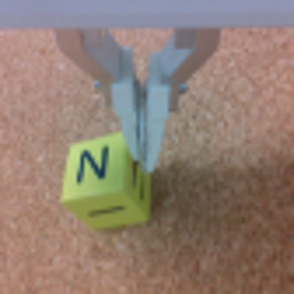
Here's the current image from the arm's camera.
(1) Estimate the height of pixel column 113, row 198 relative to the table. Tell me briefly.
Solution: It's 1.1 inches up.
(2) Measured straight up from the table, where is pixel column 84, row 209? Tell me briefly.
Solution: Its height is 0.9 inches.
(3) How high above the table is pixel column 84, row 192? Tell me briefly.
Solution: Its height is 1.3 inches.
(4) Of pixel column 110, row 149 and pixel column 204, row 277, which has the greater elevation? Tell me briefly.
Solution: It's pixel column 110, row 149.
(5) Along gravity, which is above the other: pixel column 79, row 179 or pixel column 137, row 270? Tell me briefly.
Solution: Pixel column 79, row 179 is higher.
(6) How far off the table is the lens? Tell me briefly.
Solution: The camera is at 6.5 inches.
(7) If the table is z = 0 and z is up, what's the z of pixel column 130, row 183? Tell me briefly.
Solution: Its height is 1.1 inches.
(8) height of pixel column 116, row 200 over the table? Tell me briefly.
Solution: Its height is 1.0 inches.
